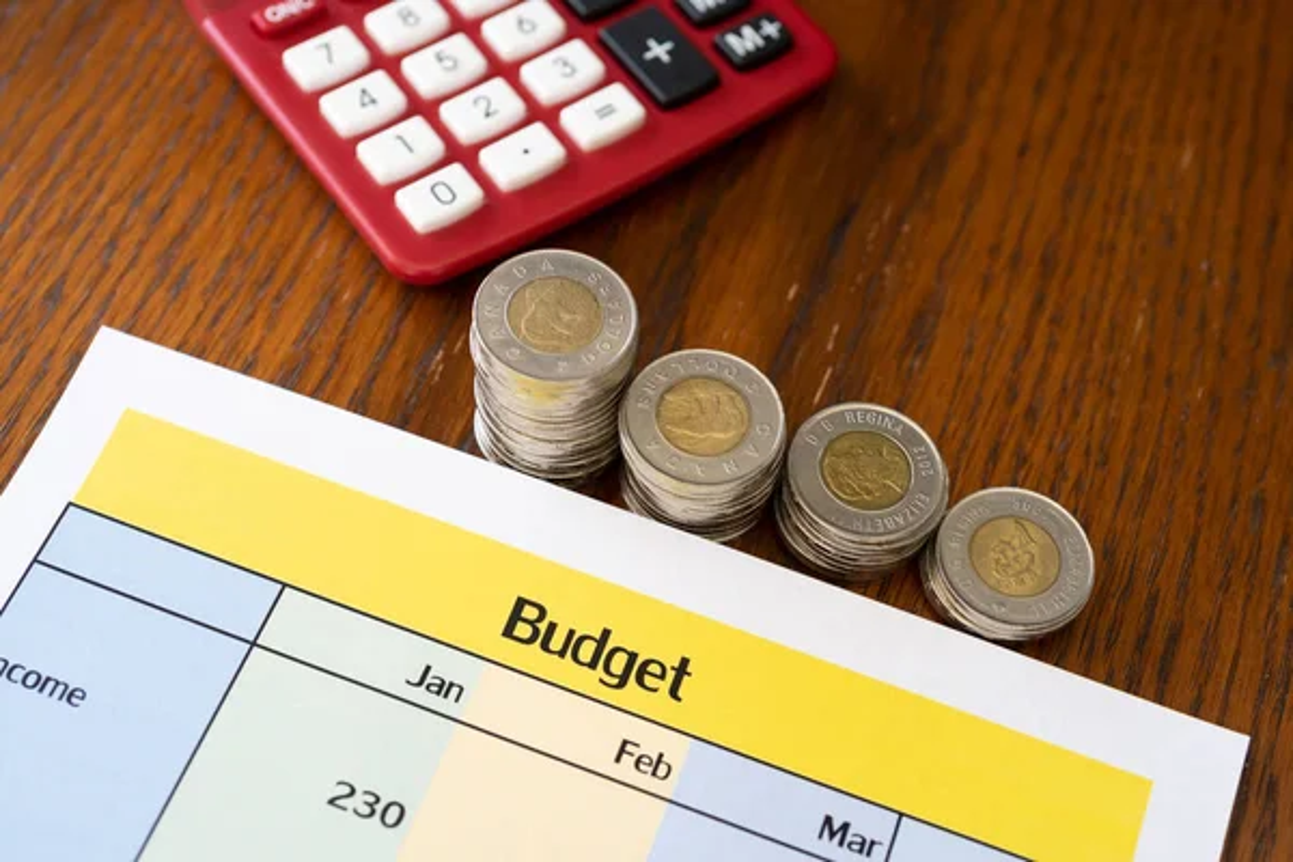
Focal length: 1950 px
point (x=723, y=259) rearward offset from the silver coin rim located at (x=554, y=363) (millimetres): 49
distance camera to the white calculator button located at (x=440, y=199) (millimetres): 355
measured distance the white calculator button located at (x=440, y=199) to the silver coin rim located at (x=554, y=363) (millimetres): 49
range to point (x=748, y=322) (millimetres): 366
depth separation point (x=341, y=729) to point (x=981, y=186) (millimetres): 66
point (x=981, y=186) to point (x=341, y=729) straight line (millimetres): 166
distance from point (x=748, y=322) to point (x=723, y=259) (millimetres): 15
